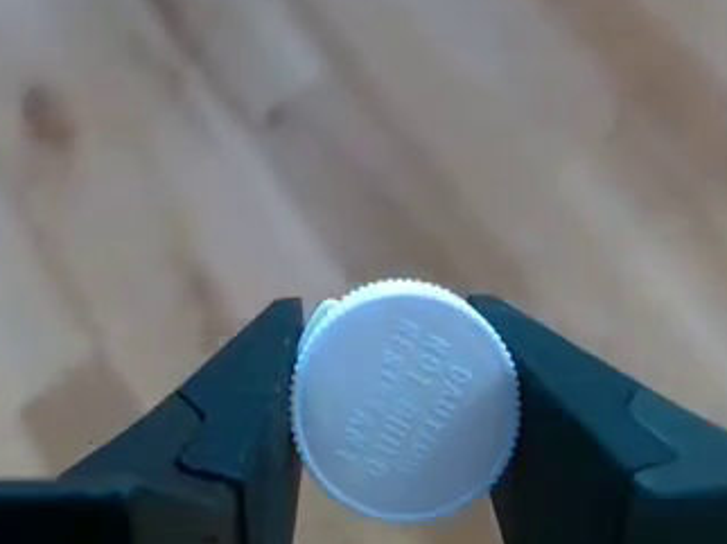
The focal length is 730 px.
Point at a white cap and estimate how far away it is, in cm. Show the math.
Location: (407, 393)
Opposite edges: (405, 281), (405, 522)
Size in pixels = 522 - 281 = 241 px
Physical size ≈ 2.7 cm
Depth = focal length * physical size / size in pixels = 730 * 2.7 / 241 = 8.2 cm
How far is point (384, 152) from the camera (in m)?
0.292
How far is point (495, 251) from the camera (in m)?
0.276
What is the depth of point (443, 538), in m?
0.251
